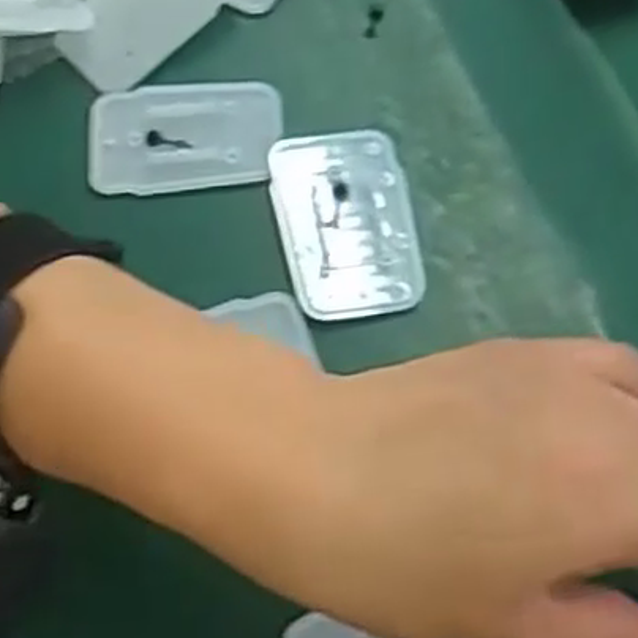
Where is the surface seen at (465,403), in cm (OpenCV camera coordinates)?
(3.2, 1.8, 24.9)

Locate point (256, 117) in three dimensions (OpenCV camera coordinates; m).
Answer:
(-0.023, -0.073, 0.390)

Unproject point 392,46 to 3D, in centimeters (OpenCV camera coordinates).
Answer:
(2.8, -10.3, 40.4)

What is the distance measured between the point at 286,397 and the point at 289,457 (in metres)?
0.015

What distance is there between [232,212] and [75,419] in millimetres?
146

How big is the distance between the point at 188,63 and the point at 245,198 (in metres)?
0.062

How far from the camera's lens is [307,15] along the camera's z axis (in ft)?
1.348

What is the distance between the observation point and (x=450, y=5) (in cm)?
40.8

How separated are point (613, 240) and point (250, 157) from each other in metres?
0.128

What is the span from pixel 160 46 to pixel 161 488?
0.211 metres

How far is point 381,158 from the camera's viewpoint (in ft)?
1.258

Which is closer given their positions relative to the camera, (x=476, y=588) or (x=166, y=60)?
(x=476, y=588)

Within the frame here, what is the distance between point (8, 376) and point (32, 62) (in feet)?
0.641

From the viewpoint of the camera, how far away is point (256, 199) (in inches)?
14.91

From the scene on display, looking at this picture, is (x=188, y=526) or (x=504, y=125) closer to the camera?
(x=188, y=526)

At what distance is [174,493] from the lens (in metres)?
0.246

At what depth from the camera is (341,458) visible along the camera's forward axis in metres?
0.241

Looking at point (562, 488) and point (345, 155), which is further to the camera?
point (345, 155)

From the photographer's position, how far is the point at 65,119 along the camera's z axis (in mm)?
397

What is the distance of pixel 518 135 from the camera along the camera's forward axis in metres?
0.389

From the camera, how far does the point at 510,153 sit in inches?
15.18
